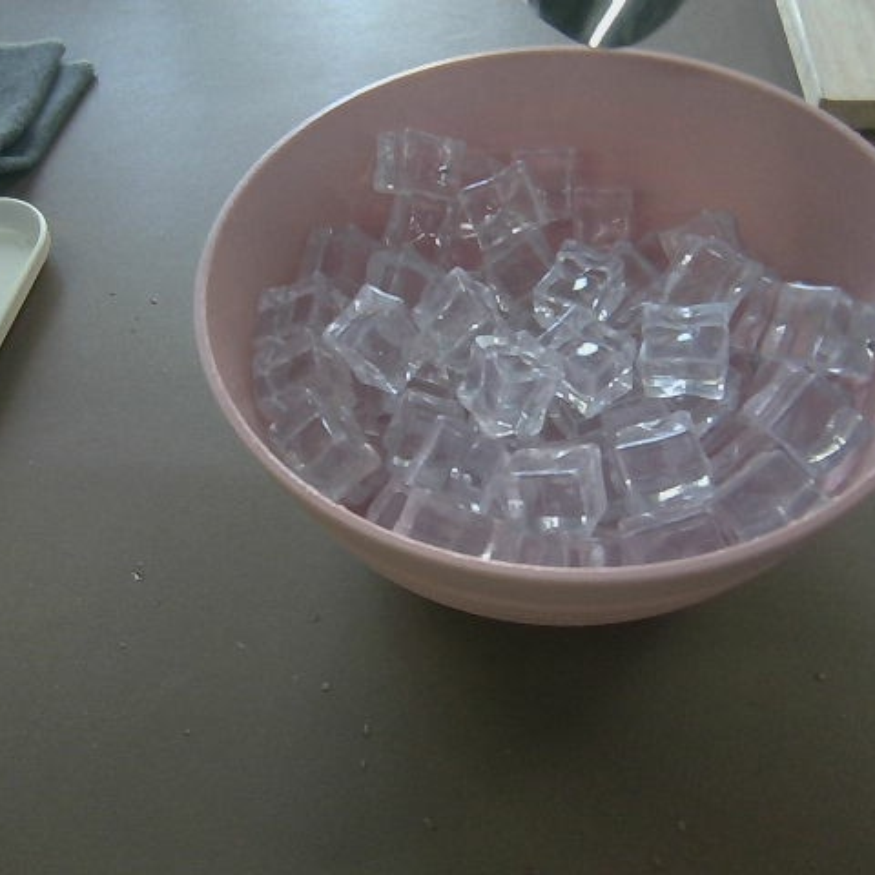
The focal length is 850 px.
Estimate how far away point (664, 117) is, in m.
0.28
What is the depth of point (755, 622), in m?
0.27
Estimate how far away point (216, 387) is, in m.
0.21
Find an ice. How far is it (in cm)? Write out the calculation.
Location: (682, 360)
Edges: (640, 350), (728, 350)
Apparent span = 728 - 640 = 88 px
Actual span ≈ 2.4 cm
Distance = focal length × actual span / apparent span = 850 × 2.4 / 88 = 23.2 cm
